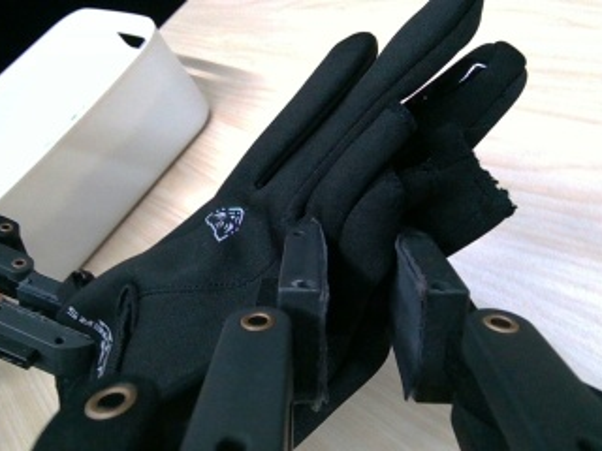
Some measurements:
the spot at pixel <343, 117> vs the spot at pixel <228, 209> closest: the spot at pixel <343, 117>
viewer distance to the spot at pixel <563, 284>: 201mm
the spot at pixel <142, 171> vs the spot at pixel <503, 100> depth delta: 265mm
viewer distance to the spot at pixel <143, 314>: 127mm
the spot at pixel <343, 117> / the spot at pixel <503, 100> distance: 39mm
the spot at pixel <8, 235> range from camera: 187mm
